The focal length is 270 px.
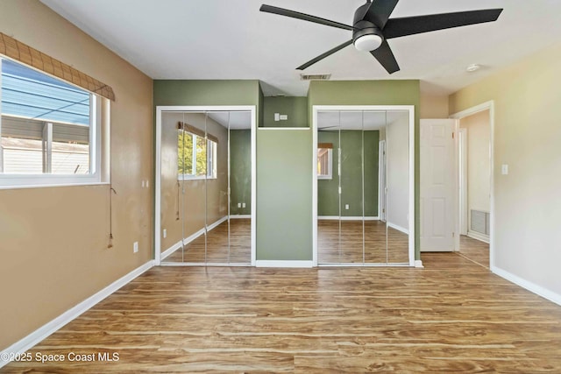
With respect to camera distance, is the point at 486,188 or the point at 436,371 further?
the point at 486,188

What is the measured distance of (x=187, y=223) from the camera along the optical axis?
4.02m

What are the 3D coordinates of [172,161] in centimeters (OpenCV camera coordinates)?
(-154, -36, 387)

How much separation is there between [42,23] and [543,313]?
15.9ft

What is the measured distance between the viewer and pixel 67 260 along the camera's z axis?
2.32m

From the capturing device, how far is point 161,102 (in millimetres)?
3768

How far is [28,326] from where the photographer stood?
1975 mm

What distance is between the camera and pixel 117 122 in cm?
299

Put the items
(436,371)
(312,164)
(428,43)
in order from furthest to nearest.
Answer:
(312,164) > (428,43) > (436,371)

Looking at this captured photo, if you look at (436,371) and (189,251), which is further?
(189,251)

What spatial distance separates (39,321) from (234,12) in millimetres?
2824

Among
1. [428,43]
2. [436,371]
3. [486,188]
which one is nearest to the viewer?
[436,371]

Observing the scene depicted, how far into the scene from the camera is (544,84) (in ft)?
9.31

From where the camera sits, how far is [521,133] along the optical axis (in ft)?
10.2

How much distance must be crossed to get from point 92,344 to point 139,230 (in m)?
1.64

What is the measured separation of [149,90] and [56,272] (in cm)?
248

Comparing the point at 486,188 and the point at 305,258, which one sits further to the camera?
the point at 486,188

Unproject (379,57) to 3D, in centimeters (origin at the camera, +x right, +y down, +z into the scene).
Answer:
(75, -98, 206)

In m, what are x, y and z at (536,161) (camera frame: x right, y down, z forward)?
(2.74, -0.27, 2.92)

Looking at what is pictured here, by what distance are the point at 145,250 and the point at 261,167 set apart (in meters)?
1.90

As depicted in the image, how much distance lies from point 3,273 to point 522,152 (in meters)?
4.86

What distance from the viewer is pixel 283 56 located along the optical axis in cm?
298

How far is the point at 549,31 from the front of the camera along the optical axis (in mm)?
2443
